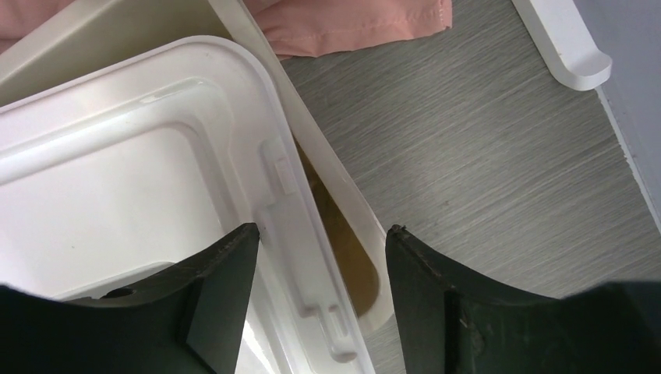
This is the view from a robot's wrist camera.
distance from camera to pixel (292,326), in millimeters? 157 millimeters.
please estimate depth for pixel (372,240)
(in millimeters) 169 millimeters.
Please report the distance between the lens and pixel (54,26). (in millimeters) 159 millimeters.
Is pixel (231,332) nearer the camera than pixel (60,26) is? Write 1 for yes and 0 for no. 1
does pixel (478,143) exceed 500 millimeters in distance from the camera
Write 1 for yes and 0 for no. 0
